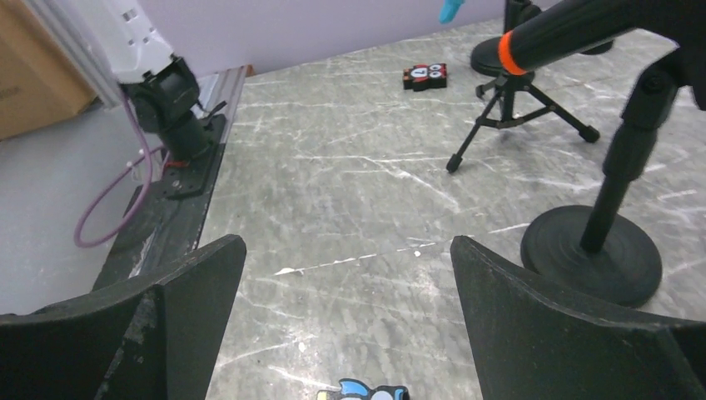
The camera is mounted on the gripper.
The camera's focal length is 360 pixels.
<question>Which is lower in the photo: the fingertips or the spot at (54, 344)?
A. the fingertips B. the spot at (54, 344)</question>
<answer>B.</answer>
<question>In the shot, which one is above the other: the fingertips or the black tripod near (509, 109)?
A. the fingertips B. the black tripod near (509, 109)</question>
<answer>B.</answer>
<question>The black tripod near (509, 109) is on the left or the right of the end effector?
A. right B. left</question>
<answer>A.</answer>
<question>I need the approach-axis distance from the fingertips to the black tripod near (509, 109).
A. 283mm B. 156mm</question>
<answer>A.</answer>
